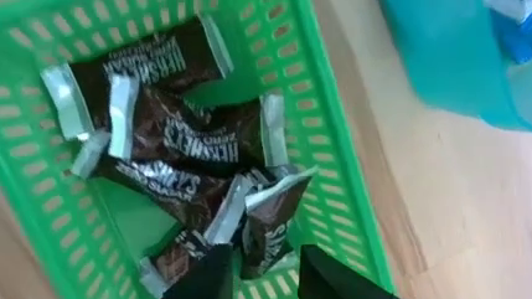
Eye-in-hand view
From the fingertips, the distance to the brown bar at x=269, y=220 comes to 5.7 cm.
